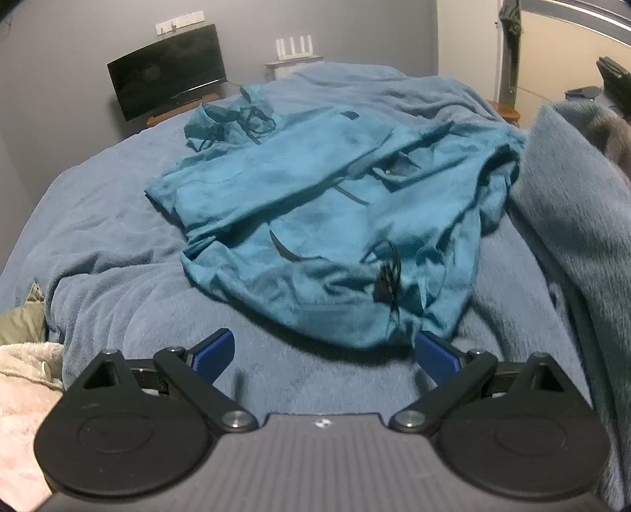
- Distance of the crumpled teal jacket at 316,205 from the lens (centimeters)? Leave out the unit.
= 50.1
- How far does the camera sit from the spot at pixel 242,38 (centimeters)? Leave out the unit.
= 172.3
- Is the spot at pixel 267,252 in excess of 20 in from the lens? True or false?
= False.
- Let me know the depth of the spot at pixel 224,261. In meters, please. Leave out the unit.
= 0.372
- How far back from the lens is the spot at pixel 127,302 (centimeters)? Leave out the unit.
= 30.6
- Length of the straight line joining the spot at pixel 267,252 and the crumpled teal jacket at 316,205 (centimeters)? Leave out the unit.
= 14.2
